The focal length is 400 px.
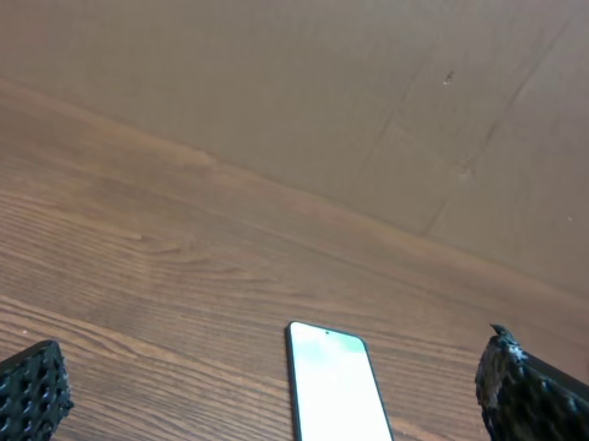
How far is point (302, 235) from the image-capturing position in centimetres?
50.9

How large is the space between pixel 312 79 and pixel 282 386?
0.417 meters

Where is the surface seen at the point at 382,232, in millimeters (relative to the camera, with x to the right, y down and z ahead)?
(132, 18, 620)

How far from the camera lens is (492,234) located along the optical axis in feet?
2.231

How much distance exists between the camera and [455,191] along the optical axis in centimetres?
64.5

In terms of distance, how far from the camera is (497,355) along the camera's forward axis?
8.8 centimetres

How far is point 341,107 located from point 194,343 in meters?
0.407

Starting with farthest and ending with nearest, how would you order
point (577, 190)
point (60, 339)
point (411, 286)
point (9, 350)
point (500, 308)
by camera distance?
point (577, 190) → point (500, 308) → point (411, 286) → point (60, 339) → point (9, 350)

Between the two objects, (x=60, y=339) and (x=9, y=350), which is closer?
(x=9, y=350)

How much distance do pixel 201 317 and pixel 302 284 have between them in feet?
0.424

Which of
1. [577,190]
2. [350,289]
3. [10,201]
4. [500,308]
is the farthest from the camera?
[577,190]

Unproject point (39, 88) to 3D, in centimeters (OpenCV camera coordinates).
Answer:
(-37.5, -19.5, 55.3)

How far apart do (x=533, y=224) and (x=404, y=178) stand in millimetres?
230

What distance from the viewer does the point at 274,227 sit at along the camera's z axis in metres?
0.499

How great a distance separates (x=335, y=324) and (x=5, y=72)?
1.899 feet

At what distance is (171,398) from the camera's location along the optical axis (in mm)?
256

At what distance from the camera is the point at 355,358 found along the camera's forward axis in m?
0.351

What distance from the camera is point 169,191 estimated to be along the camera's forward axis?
467 millimetres

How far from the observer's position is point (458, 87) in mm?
573

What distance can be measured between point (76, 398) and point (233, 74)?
456mm

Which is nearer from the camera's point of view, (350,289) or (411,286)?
(350,289)

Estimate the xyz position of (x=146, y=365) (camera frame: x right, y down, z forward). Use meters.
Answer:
(-0.103, 0.101, 0.268)

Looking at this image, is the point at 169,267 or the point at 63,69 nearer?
the point at 169,267
